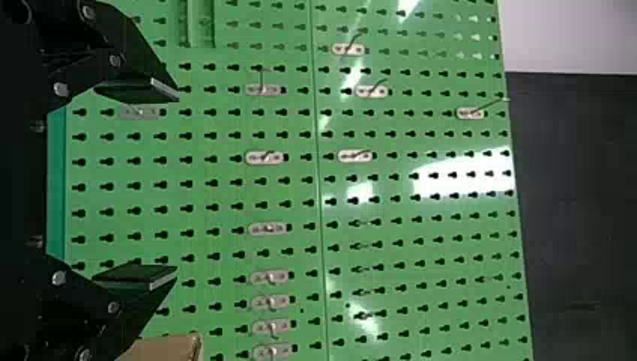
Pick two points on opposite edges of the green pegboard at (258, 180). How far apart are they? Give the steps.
True size ≈ 109.7 cm
Edges: (66, 180), (513, 180)
Size in pixels = 513 − 66 = 447 px
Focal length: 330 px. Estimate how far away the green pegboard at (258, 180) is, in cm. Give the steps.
Distance = focal length × true size ÷ size in pixels = 330 × 109.7 ÷ 447 = 81.0 cm
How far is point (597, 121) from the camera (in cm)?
103.5
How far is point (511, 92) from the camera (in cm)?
98.0
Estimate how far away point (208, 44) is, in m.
0.775
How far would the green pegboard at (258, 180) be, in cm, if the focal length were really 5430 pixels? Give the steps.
Distance = focal length × true size ÷ size in pixels = 5430 × 109.7 ÷ 447 = 1332.6 cm
